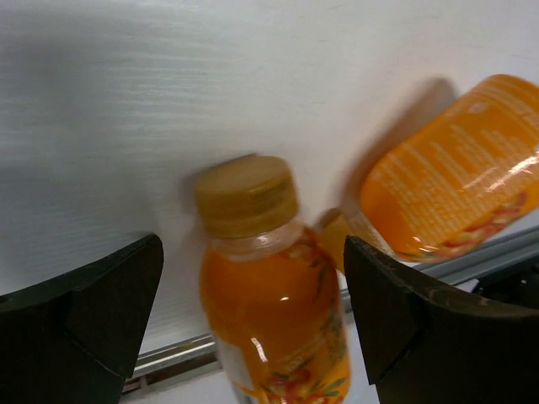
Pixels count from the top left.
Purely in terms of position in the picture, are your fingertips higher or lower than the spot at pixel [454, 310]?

higher

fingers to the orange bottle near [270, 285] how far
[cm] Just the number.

3.2

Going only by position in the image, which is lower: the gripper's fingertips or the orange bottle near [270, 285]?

the orange bottle near [270, 285]

